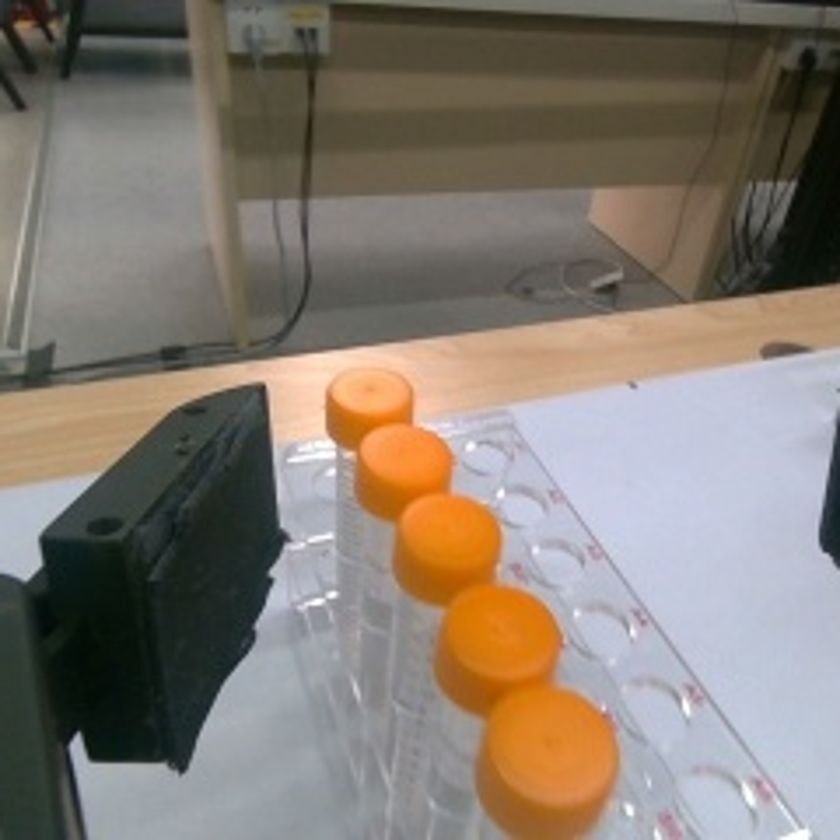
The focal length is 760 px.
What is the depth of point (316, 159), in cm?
143.4
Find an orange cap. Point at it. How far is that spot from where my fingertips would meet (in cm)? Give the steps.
Where the fingertips would meet: at (538, 433), depth ≈ 11.2 cm
Orange cap: at (547, 757), depth ≈ 11.0 cm
Forward = object depth - fingertip depth = 11.0 - 11.2 = -0.2 cm
Right of the fingertips ≈ 0.1 cm
Down from the fingertips ≈ 4.7 cm
Distance = sqrt(forward^2 + right^2 + down^2) = sqrt((-0.2)^2 + 0.1^2 + 4.7^2) = 4.7 cm
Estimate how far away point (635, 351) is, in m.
0.488
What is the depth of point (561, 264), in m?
2.139
